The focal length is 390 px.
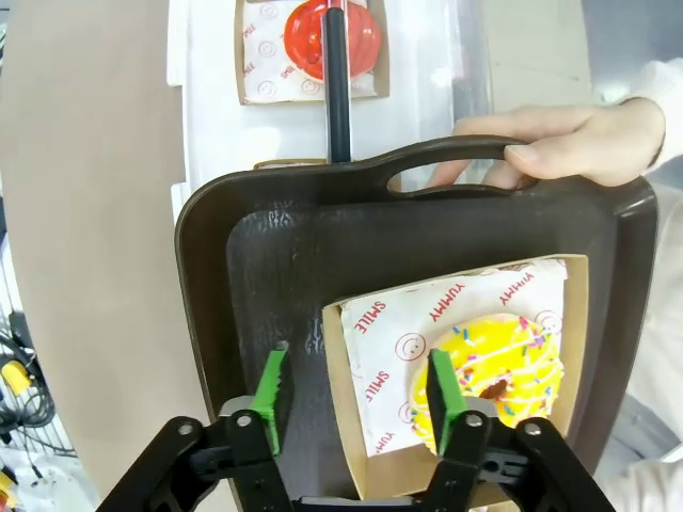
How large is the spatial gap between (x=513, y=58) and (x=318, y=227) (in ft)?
1.172

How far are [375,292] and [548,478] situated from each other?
0.146 meters

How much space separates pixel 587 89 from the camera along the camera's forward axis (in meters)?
0.408

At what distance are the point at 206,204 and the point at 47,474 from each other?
31.97 inches

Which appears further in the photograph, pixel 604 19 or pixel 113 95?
pixel 604 19

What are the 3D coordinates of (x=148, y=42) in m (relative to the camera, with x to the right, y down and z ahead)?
(-0.206, -0.239, 0.325)

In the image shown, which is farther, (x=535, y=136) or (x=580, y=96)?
(x=580, y=96)

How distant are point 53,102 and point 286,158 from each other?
11.23 inches

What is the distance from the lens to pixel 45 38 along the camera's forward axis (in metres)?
0.294

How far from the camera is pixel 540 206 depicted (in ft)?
0.729

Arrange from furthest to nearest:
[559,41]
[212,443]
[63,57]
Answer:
[559,41]
[63,57]
[212,443]

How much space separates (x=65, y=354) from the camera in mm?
393

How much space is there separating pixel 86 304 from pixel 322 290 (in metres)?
0.334

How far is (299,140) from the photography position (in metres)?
0.372

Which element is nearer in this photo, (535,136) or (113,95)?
(535,136)

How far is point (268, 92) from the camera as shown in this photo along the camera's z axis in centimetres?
35.1

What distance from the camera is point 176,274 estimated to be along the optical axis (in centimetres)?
39.6

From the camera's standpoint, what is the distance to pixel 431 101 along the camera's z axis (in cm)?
37.4

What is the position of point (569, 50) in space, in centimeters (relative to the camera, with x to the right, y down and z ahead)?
(29.8, -28.5, 38.9)

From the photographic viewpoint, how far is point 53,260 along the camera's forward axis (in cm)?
36.5

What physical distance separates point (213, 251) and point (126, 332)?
302 mm

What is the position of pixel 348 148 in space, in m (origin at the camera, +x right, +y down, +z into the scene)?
(0.003, -0.063, 0.200)

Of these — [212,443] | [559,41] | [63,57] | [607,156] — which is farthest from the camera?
[559,41]
